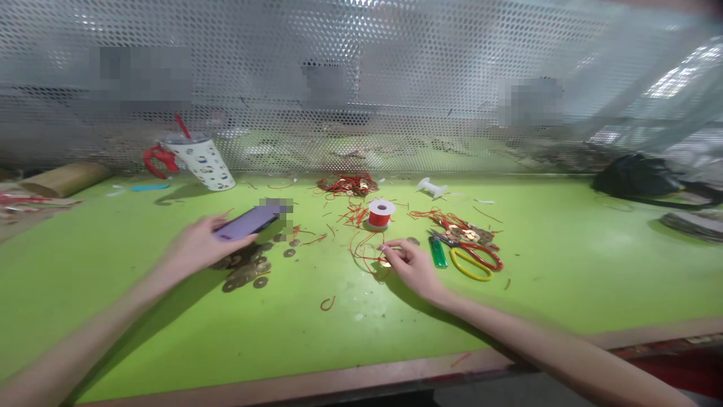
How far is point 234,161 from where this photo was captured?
64.9 centimetres

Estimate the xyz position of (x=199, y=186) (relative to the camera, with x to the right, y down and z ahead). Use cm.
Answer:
(-48.8, -6.6, 52.7)

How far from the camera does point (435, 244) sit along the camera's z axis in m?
0.387

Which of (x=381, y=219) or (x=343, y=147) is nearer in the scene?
(x=381, y=219)

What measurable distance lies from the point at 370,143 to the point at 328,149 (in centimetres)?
20.4

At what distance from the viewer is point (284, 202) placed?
1.242 feet

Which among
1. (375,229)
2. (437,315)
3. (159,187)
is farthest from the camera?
(159,187)

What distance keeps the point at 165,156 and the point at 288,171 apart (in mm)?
286

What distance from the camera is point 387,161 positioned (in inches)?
34.56

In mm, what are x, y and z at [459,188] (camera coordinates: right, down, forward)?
(327, -64, 613)

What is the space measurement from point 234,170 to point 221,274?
0.467m

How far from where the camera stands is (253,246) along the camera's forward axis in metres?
0.361

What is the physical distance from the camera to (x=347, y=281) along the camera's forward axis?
311 millimetres

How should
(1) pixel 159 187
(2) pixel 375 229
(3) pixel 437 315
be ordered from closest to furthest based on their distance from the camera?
(3) pixel 437 315
(2) pixel 375 229
(1) pixel 159 187

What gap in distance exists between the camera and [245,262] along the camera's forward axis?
1.082 feet

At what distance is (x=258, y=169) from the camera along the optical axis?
61.7 cm

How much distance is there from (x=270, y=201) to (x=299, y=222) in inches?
3.79

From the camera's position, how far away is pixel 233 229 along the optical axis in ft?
1.104

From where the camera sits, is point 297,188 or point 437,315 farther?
point 297,188

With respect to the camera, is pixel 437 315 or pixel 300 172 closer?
pixel 437 315

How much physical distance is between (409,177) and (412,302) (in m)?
0.524

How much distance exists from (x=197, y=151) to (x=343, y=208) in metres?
0.380

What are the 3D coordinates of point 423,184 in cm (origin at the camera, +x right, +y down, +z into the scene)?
(18.9, -8.0, 56.4)
